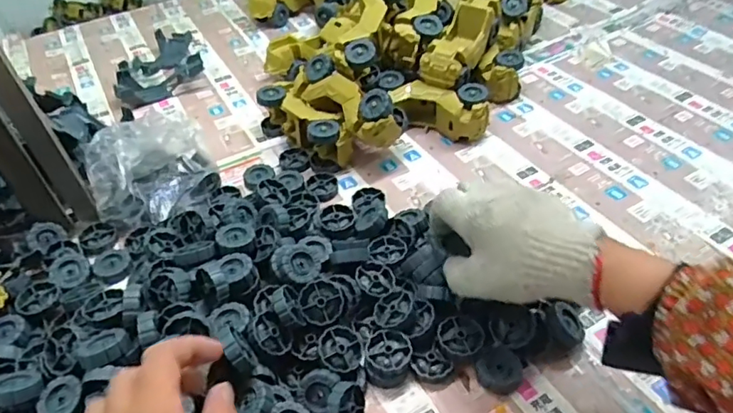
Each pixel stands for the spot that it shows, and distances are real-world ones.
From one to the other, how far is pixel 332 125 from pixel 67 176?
0.963 ft

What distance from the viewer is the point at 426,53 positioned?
2.272 ft

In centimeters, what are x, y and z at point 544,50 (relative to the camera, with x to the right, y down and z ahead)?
(27.9, -24.4, 84.7)

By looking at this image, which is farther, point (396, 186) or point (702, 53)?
point (702, 53)

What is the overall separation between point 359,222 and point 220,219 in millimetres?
145

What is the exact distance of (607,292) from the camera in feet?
1.224

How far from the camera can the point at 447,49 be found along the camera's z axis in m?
0.677

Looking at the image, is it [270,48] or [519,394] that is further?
[270,48]

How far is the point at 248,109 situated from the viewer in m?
0.790

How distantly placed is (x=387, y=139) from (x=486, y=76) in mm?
191

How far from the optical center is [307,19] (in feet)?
3.249

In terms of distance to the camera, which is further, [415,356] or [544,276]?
[415,356]

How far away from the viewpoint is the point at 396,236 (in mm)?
564

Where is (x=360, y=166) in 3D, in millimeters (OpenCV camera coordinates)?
(-8, -50, 683)

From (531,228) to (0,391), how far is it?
431mm

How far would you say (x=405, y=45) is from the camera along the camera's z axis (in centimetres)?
70.4

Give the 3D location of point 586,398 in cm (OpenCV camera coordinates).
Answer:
(18.3, 15.9, 45.0)

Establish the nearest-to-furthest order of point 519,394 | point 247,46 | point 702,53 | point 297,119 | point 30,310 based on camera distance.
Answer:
point 519,394 < point 30,310 < point 297,119 < point 702,53 < point 247,46

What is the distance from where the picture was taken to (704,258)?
1.741 feet

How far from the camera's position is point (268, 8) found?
93.2 cm

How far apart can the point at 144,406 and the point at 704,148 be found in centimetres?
65.3

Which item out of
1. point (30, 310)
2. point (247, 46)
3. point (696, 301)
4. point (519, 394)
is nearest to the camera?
point (696, 301)
